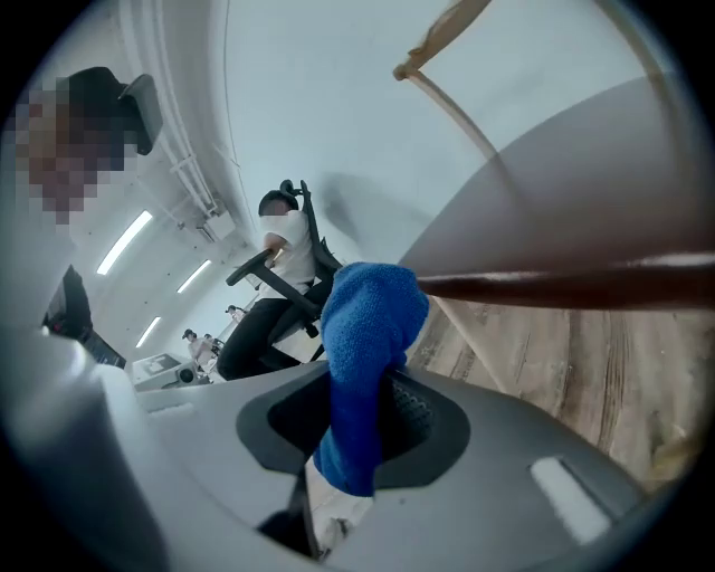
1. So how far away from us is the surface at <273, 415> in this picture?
2.1 inches
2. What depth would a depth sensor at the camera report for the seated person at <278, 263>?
31.6 inches
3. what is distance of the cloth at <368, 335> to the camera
3.5 inches
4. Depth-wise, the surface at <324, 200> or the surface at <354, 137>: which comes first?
The surface at <354, 137>
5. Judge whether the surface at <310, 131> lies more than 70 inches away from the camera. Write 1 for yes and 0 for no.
0
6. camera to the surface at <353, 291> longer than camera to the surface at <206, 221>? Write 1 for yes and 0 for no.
0
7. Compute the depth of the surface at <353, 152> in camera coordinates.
27.9 inches
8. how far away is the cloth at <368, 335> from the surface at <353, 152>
36.2 inches
